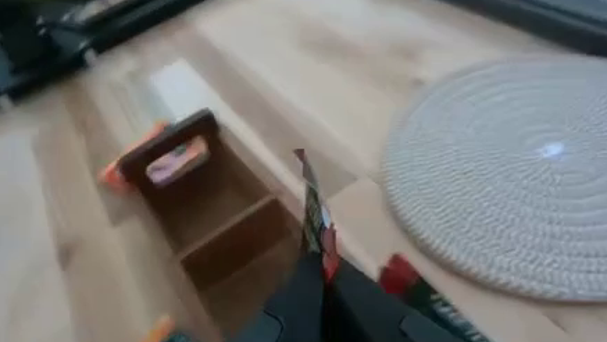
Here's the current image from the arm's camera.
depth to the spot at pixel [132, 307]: 27 cm
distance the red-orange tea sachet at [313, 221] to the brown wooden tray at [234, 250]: 15 cm
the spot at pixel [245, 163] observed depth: 27 cm
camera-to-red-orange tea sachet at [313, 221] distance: 11 cm
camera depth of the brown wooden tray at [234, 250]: 25 cm
